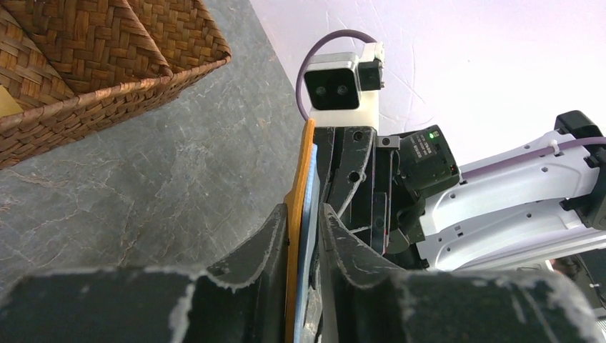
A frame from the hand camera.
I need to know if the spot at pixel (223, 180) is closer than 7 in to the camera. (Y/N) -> N
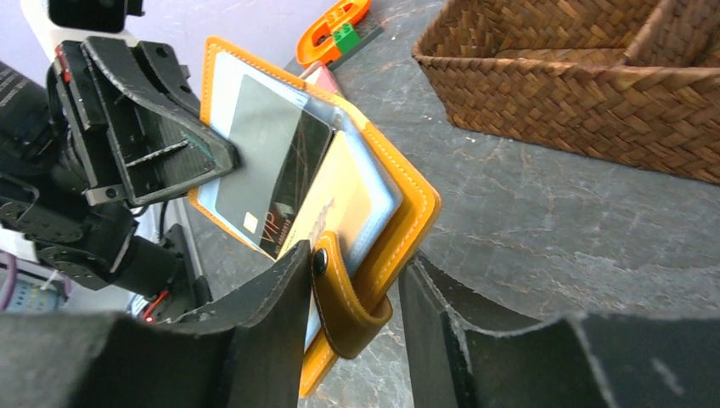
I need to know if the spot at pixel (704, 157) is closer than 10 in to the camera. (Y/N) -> Y
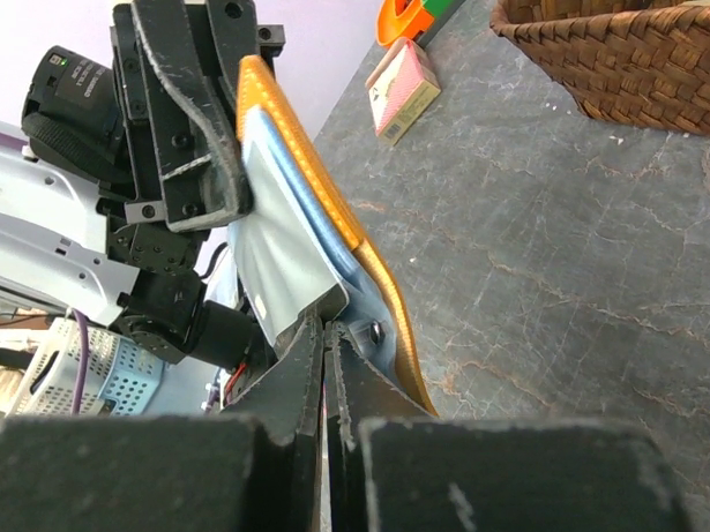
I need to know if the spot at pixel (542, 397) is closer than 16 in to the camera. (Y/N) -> Y
